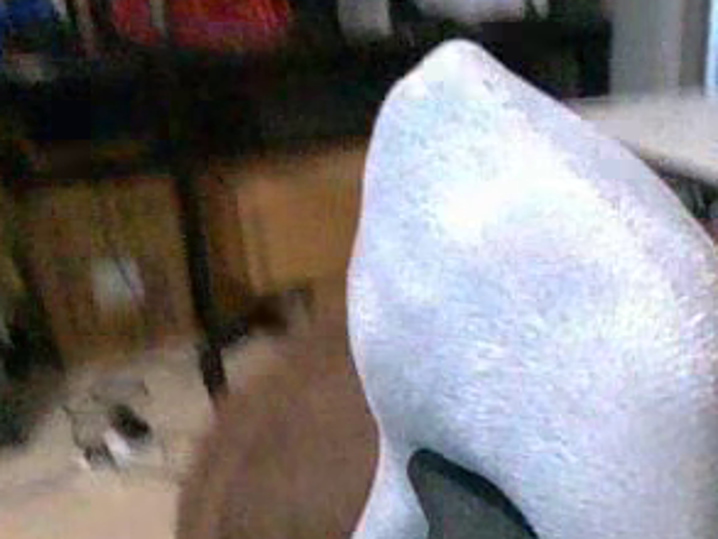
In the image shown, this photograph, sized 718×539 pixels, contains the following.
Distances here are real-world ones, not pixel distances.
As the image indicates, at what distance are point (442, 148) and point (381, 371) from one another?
2.0 centimetres

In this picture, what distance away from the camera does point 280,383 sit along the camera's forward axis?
74.4cm

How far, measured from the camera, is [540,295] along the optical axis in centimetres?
7.2

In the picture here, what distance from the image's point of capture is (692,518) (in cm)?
6.0

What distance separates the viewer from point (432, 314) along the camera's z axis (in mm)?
80

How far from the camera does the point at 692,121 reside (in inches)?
37.53

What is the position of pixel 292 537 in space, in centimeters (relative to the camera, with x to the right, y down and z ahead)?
(-4.7, 19.5, 72.5)

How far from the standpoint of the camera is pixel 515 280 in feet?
0.244

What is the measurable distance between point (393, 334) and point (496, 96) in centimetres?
2.3

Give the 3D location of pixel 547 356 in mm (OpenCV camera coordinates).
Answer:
(13, 6, 70)

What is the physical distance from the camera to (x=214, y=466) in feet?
2.452

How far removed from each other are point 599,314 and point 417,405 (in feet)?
0.062

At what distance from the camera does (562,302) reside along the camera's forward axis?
0.071 meters

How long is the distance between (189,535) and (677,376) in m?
0.738

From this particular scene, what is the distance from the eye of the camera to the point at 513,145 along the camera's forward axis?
0.273 feet

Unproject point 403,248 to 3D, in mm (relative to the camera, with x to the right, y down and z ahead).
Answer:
(4, -2, 86)
